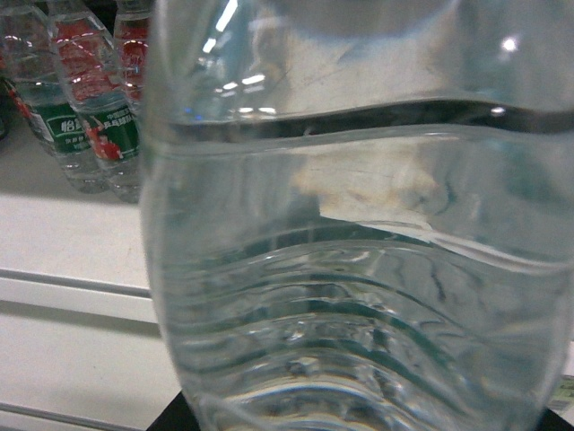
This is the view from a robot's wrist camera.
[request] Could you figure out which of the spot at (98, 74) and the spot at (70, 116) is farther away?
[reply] It's the spot at (70, 116).
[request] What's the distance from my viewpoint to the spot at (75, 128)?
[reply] The camera is 0.381 m from the spot at (75, 128).
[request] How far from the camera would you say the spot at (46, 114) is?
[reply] Estimated at 0.364 m.
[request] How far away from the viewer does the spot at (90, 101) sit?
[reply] 0.333 m or so.
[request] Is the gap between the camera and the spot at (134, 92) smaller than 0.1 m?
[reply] No
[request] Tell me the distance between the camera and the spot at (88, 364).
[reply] I'd say 0.544 m.
